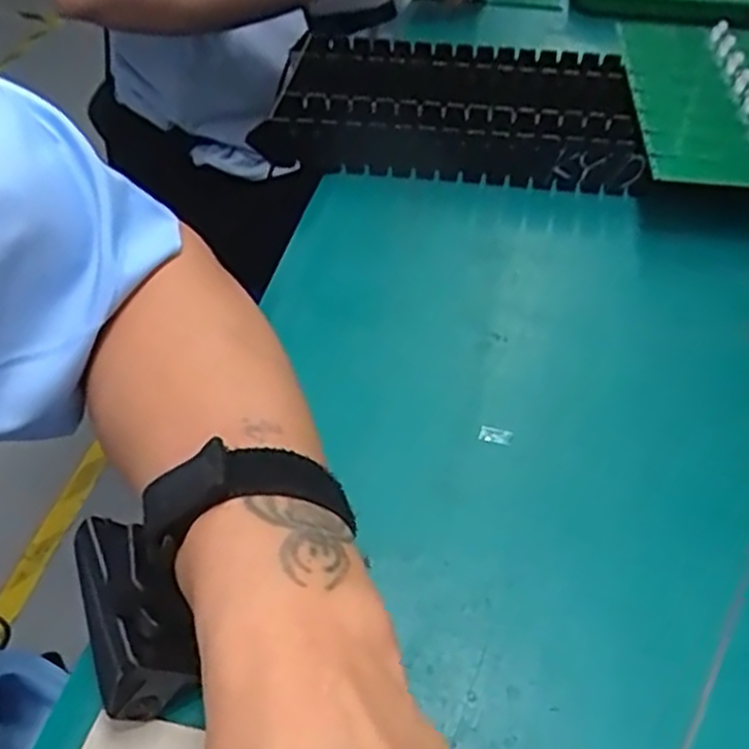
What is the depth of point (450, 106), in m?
0.506
